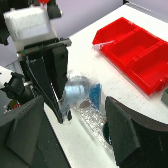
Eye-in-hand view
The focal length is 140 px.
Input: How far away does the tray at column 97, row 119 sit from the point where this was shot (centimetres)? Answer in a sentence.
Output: In this image, the depth of the tray at column 97, row 119 is roughly 49 centimeters.
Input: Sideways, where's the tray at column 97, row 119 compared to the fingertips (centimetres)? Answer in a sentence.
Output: Measured sideways from the fingers, the position of the tray at column 97, row 119 is 7 centimeters right.
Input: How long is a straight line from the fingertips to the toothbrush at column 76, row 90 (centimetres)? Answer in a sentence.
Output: The Euclidean distance from the gripper fingertips to the toothbrush at column 76, row 90 is 1 centimeter.
